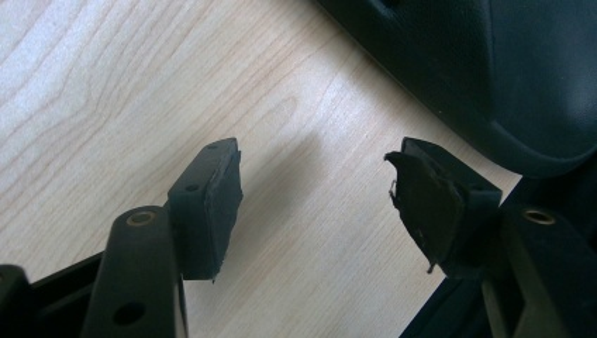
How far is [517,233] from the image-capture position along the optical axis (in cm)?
6.4

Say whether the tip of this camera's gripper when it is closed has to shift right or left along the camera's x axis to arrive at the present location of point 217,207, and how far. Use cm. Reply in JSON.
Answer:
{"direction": "left", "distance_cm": 2.6}

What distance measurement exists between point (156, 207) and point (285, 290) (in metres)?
0.089

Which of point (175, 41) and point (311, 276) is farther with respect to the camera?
point (311, 276)

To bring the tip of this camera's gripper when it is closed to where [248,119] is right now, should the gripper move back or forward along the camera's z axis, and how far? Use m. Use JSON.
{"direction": "forward", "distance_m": 0.022}

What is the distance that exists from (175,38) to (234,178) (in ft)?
0.208

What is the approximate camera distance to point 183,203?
0.073m

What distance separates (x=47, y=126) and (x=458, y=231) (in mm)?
140

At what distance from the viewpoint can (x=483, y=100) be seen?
5.32 inches

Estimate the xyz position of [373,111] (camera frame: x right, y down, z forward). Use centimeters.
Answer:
(3.5, -2.7, 14.4)

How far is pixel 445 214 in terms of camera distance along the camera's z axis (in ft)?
0.258

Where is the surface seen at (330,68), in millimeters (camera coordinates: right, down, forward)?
(14, -45, 136)

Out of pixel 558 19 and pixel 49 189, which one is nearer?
pixel 49 189

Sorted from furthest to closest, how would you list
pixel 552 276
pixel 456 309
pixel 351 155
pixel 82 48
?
pixel 456 309
pixel 351 155
pixel 82 48
pixel 552 276

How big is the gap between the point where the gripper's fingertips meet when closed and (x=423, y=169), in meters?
0.037

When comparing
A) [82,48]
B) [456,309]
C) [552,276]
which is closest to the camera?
[552,276]

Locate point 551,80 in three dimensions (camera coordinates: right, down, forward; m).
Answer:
(0.128, -0.045, 0.153)

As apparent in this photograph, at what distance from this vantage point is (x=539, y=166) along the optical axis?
159 millimetres

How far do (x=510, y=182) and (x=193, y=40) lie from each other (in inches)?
7.00

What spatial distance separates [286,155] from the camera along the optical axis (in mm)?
136

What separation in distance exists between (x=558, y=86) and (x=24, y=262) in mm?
253

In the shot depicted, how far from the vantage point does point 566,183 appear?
183 millimetres

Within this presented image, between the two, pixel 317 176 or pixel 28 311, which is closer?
pixel 28 311

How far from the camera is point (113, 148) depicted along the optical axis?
0.118m

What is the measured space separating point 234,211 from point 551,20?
6.94 inches

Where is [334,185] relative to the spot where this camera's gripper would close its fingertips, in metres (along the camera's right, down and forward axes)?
(0.012, 0.012, 0.036)

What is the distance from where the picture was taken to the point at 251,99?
0.422 feet
